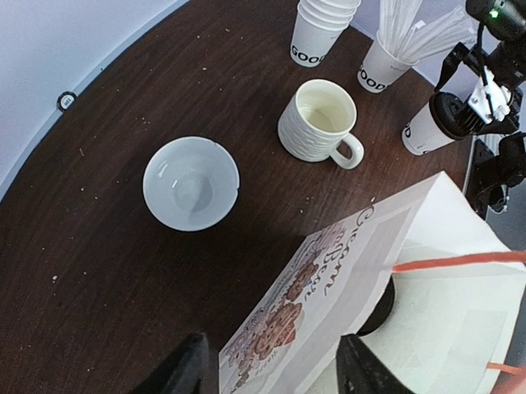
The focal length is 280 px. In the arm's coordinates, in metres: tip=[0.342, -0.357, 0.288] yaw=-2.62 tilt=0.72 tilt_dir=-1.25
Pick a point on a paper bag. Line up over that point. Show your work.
Paper bag: at (327, 290)
Spot straight below the gripper: (238, 299)
Gap right in the picture: about 0.046 m
Gap up in the picture: about 0.020 m
Picture right, in the arm's axes = (cos(yaw), sin(yaw)) = (cos(-2.62), sin(-2.62)) = (-0.867, -0.498)
Picture up, in the arm's axes = (-sin(yaw), cos(yaw)) = (0.498, -0.867)
Move = gap right * picture right + gap up * picture up = 0.046 * (-0.867, -0.498) + 0.020 * (0.498, -0.867) = (-0.030, -0.040) m
Target = tip + move = (0.342, -0.357) + (-0.030, -0.040) = (0.312, -0.397) m
Distance to move = sqrt((-0.030)^2 + (-0.040)^2) = 0.050 m
Lined up to begin with (within 0.02 m)? 0.050 >= 0.02, so no
